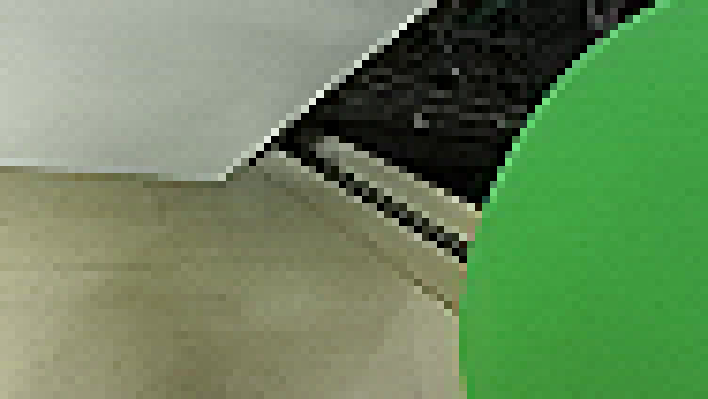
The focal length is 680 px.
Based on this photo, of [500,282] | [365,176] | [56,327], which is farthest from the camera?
[56,327]

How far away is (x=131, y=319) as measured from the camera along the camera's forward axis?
0.944 m

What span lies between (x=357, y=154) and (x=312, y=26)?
180 millimetres

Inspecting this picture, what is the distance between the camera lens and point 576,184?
91 mm

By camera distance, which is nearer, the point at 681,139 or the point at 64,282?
the point at 681,139

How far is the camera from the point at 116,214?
971 millimetres

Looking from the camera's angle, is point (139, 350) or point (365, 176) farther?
point (139, 350)

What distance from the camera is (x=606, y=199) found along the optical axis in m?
0.084

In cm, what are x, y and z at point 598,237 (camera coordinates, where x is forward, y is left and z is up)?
(8.4, -3.0, -0.5)

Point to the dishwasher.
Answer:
[553,11]

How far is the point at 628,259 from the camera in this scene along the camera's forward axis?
0.079 meters

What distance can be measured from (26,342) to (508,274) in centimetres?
90.1

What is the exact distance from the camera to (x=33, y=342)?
0.875 m

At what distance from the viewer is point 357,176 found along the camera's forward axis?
2.377 feet

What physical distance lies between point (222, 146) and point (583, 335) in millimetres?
787

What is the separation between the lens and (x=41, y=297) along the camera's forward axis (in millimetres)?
895

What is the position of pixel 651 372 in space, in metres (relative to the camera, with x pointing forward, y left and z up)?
(0.073, -0.032, -0.019)
